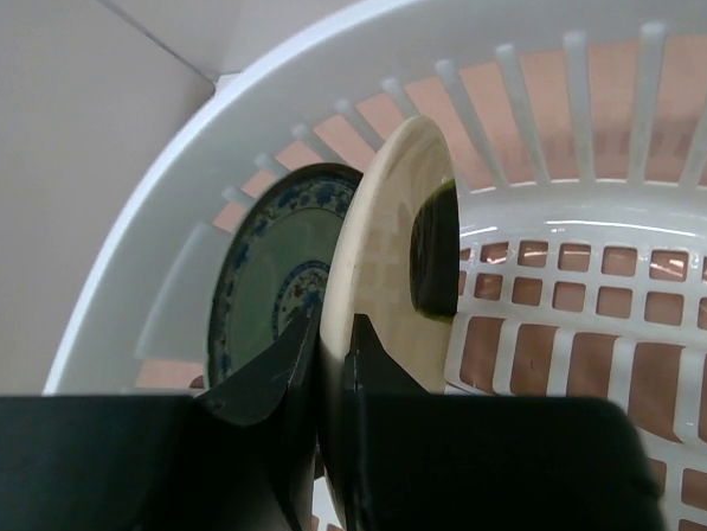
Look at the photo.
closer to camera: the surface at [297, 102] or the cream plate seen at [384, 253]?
The cream plate seen at [384, 253] is closest.
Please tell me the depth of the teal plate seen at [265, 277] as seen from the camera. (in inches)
I'd say 7.9 in.
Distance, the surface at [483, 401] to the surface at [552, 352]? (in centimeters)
That's roughly 19.7 cm.
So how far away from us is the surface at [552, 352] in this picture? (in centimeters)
21.1 cm.
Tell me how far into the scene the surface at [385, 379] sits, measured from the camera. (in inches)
3.5 in.
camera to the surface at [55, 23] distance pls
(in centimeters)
35.2 cm or so.
